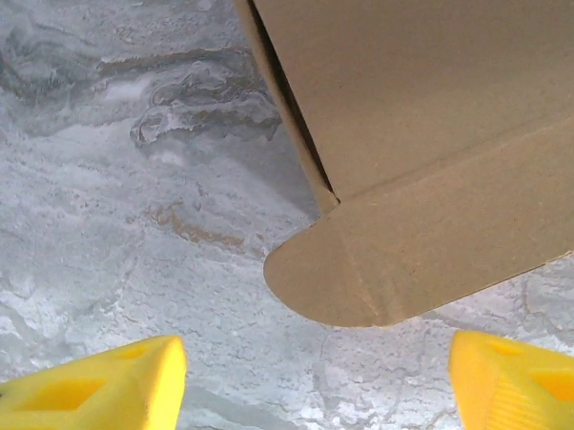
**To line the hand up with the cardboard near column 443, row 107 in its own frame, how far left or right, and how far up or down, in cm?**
right: 5.3 cm; up: 4.5 cm

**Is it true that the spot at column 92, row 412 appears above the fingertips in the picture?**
no

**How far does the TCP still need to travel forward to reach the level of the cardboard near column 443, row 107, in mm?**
about 90 mm

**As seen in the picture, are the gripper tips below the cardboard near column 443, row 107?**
yes

